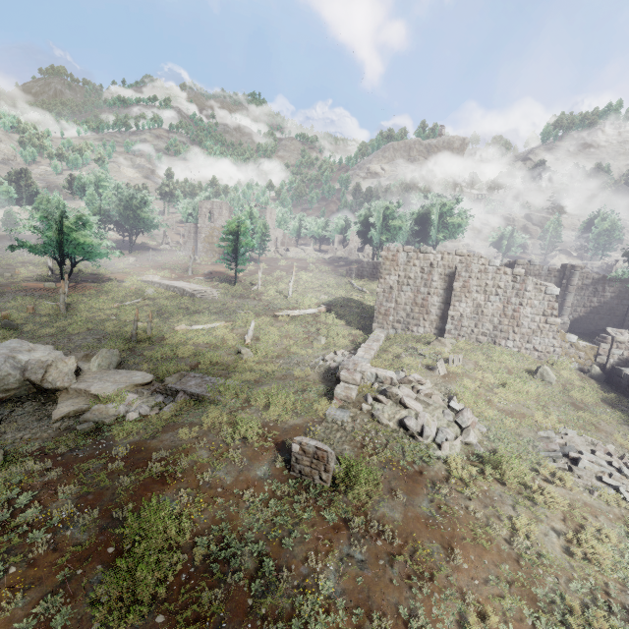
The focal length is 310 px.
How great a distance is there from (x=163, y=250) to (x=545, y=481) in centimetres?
7895

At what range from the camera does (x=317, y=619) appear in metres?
6.48

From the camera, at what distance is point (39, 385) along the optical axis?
572 inches

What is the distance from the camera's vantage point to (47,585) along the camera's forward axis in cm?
654

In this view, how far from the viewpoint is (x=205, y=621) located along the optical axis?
20.8ft

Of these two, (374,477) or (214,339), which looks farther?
(214,339)

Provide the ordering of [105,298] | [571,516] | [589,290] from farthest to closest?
[105,298], [589,290], [571,516]

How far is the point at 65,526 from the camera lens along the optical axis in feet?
24.9

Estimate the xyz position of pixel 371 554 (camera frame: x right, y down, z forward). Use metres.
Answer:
(1.41, 5.98, 7.82)

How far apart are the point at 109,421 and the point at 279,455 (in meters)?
7.06

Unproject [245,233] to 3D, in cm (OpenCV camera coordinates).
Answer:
(-905, -1059, 4106)

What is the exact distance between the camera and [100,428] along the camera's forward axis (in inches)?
468

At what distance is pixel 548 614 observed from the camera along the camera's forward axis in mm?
6914

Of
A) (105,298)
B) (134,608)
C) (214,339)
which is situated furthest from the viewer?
(105,298)

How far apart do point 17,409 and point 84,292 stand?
27.0 metres

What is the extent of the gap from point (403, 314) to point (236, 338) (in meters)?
12.2

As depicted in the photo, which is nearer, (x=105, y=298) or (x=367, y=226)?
(x=105, y=298)

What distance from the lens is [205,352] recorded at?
19.8 metres

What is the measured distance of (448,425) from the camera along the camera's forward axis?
39.9ft

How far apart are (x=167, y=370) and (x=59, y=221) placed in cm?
3022

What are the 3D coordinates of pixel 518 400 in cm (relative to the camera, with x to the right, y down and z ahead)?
(981, 414, 1512)

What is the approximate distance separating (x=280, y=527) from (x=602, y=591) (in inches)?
318

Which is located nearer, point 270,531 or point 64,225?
point 270,531
